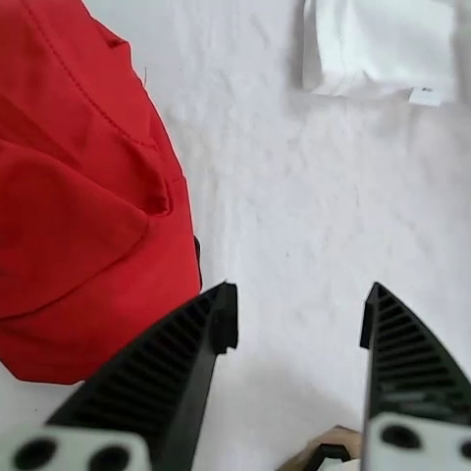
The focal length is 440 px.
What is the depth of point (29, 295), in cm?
20.6
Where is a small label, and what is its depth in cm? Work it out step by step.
Location: (422, 95)
Edges: (411, 94), (442, 98)
Apparent span = sqrt((442 - 411)^2 + (98 - 94)^2) = 31 px
Actual span ≈ 1.6 cm
Depth = focal length * actual span / apparent span = 440 * 1.6 / 31 = 22.7 cm
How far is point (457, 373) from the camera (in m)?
0.09
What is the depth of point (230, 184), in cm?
25.7
